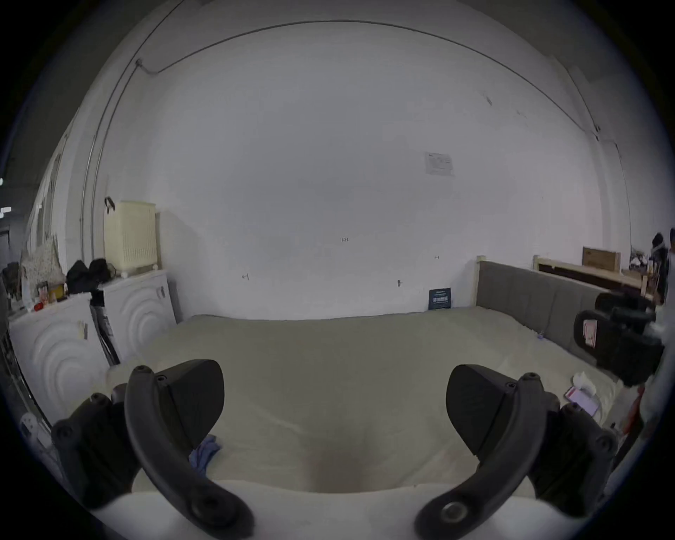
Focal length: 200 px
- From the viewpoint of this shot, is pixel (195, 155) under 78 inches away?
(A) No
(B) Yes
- B
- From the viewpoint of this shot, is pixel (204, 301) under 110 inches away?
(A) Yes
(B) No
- A
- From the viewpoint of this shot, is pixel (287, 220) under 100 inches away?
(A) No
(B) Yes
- B
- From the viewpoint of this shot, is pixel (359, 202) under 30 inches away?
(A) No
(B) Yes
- A
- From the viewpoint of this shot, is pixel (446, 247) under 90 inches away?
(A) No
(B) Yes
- B
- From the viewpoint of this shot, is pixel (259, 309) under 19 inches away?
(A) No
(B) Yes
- A
